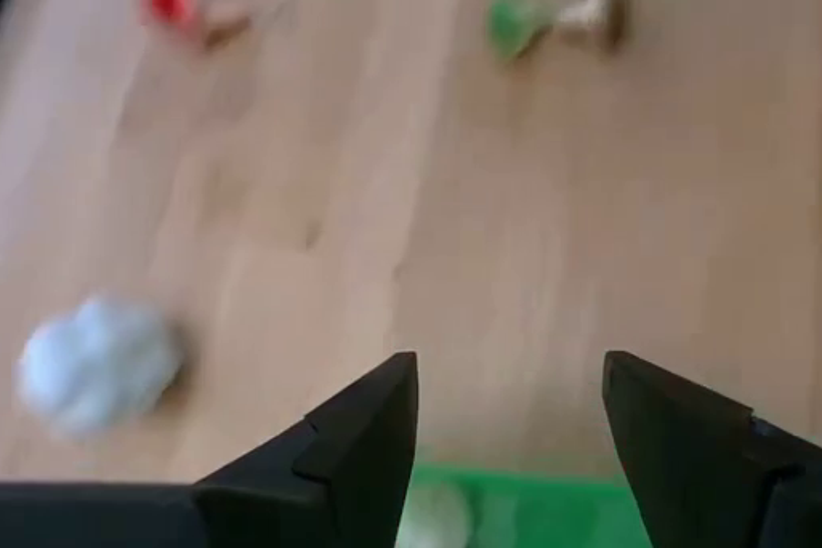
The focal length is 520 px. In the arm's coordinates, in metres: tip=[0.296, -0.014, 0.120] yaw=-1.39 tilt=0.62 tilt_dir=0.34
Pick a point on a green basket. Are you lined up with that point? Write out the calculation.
Green basket: at (558, 526)
Going straight down, the gripper lands at: (521, 409)
Offset right in the image ≈ 0.015 m
Offset up in the image ≈ -0.048 m
Image right, in the arm's axes = (cos(yaw), sin(yaw)) = (cos(-1.39), sin(-1.39)) = (0.180, -0.984)
Image up, in the arm's axes = (-sin(yaw), cos(yaw)) = (0.984, 0.180)
Move = offset right × image right + offset up × image up = 0.015 × (0.180, -0.984) + (-0.048) × (0.984, 0.180) = (-0.045, -0.023) m
Goal = tip + move = (0.296, -0.014) + (-0.045, -0.023) = (0.251, -0.037) m
Distance to move = √((-0.045)² + (-0.023)²) = 0.051 m
Lined up (within 0.02 m)? 0.051 ≥ 0.02, so no
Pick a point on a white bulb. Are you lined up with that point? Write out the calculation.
White bulb: at (101, 354)
Going straight down, the gripper lands at: (521, 409)
Offset right in the image ≈ -0.179 m
Offset up in the image ≈ 0.023 m
Image right, in the arm's axes = (cos(yaw), sin(yaw)) = (cos(-1.39), sin(-1.39)) = (0.180, -0.984)
Image up, in the arm's axes = (-sin(yaw), cos(yaw)) = (0.984, 0.180)
Move = offset right × image right + offset up × image up = -0.179 × (0.180, -0.984) + 0.023 × (0.984, 0.180) = (-0.010, 0.180) m
Goal = tip + move = (0.296, -0.014) + (-0.010, 0.180) = (0.286, 0.166) m
Distance to move = √((-0.010)² + 0.180²) = 0.180 m
Lined up (within 0.02 m)? 0.180 ≥ 0.02, so no
